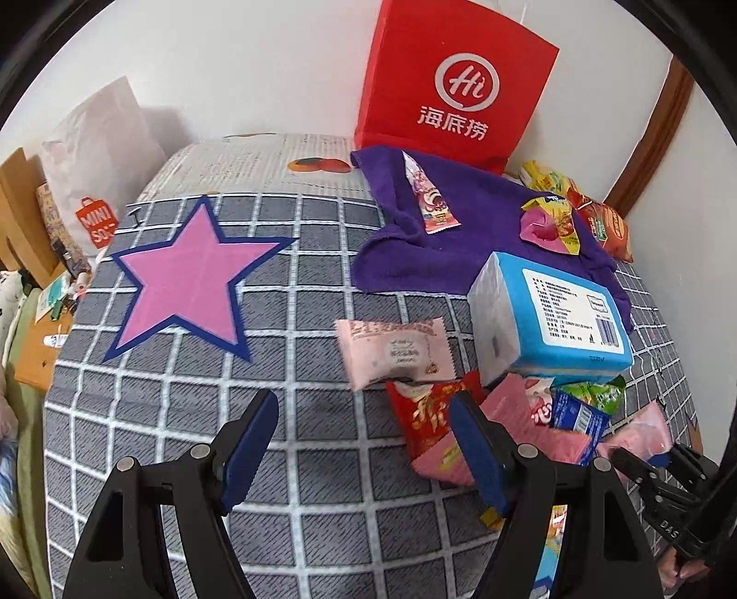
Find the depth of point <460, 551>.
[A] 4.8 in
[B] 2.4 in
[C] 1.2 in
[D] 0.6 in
A
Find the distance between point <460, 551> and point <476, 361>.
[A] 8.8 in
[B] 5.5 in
B
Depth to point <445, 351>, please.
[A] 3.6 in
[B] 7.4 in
B
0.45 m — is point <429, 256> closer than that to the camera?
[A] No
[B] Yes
B
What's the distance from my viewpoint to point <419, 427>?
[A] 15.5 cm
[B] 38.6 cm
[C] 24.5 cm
A
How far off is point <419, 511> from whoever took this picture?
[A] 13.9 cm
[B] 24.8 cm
A
